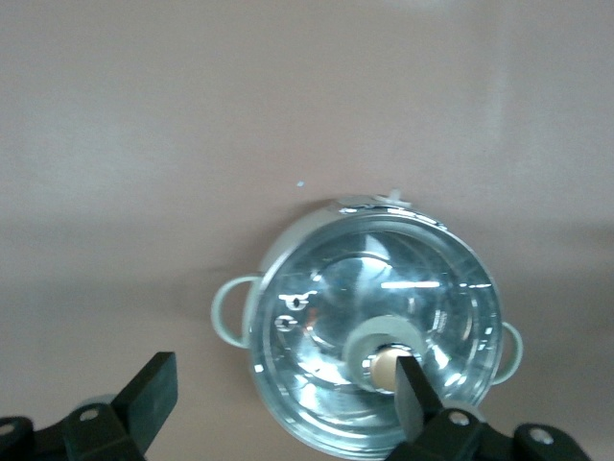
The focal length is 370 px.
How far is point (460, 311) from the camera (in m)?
0.39
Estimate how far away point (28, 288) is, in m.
0.45
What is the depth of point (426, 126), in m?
0.46
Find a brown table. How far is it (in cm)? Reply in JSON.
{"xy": [145, 144], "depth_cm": 44.0}
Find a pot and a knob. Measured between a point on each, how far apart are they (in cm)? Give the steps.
Pot: pixel (374, 327), depth ≈ 30.9 cm
Knob: pixel (384, 365), depth ≈ 28.6 cm
Difference in the image plane ≈ 2.3 cm
Depth difference = 30.9 - 28.6 = 2.3 cm
Total distance = √(difference in the image plane² + depth difference²) = √(2.3² + 2.3²) = 3.3 cm
